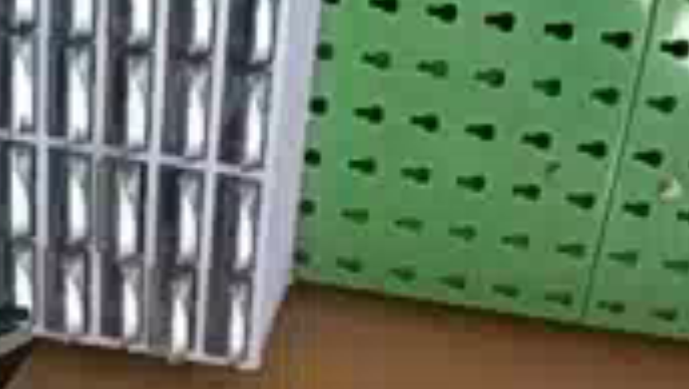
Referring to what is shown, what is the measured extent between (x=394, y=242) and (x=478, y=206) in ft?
0.339

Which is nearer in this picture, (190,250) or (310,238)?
(190,250)

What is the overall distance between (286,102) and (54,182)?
21.4 cm

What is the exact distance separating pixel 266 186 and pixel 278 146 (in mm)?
36

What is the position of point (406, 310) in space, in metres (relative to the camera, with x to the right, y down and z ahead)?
(0.074, 0.134, 1.025)

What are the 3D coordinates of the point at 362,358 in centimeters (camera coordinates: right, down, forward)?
(2.0, 17.2, 93.5)

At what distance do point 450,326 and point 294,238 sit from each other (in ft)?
0.674

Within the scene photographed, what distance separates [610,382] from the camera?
938 millimetres

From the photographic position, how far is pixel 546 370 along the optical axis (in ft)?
3.105

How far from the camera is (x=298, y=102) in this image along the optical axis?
84.3cm

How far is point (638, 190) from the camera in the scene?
2.981 ft

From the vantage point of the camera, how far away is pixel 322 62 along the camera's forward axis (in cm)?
90.2

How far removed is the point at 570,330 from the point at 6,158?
644 millimetres

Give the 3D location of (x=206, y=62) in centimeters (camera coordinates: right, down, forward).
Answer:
(-11.3, -11.0, 71.4)

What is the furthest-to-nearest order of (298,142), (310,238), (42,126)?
1. (310,238)
2. (298,142)
3. (42,126)

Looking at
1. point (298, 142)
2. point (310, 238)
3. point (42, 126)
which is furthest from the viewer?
point (310, 238)

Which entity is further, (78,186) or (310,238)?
(310,238)

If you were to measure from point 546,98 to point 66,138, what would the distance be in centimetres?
46.7

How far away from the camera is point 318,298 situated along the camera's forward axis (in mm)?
1029

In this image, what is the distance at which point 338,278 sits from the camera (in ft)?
3.280

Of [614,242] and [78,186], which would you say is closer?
[78,186]

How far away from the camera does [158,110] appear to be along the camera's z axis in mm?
727

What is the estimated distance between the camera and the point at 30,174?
774 mm
